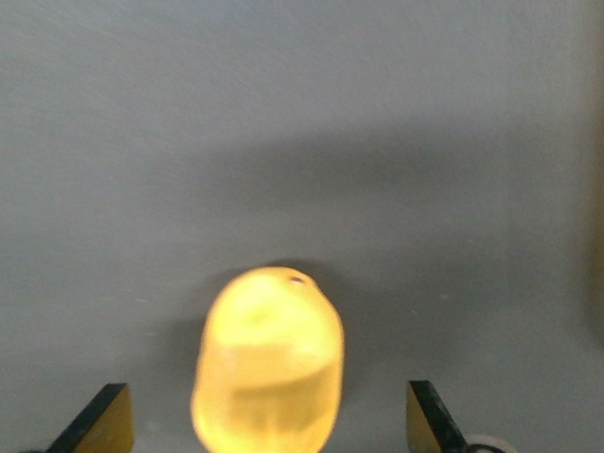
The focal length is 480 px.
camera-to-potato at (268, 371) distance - 7.0 inches.
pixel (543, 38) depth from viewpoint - 7.7 inches.
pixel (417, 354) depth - 9.3 inches.
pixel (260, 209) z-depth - 8.1 inches.
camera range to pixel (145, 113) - 7.4 inches.
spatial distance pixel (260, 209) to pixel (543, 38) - 5.4 inches.
